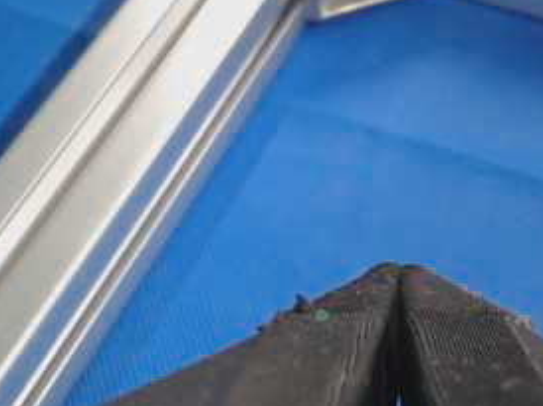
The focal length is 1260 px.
Query: I'm wondering how far point (310,171) is from point (496,226).
a. 45 mm
b. 11 mm
c. 6 mm
d. 23 mm
Result: a.
Query: distance from camera to point (496,226)?
a. 568 mm
b. 137 mm
c. 67 mm
d. 279 mm
Result: d.
Query: Please verify whether the lens is less than 500 mm from point (226,305).
a. No
b. Yes
Result: b.
Query: Point (304,349) is how far from the camera?
a. 73 mm
b. 106 mm
Result: b.
Query: what depth is point (139,101) at
a. 282 mm
b. 922 mm
c. 510 mm
Result: a.
Query: Quick check: how far is point (373,208) from point (226,305)?
a. 22 mm
b. 42 mm
Result: b.
Query: What's the depth to point (373,208)?
a. 426 mm
b. 283 mm
Result: b.
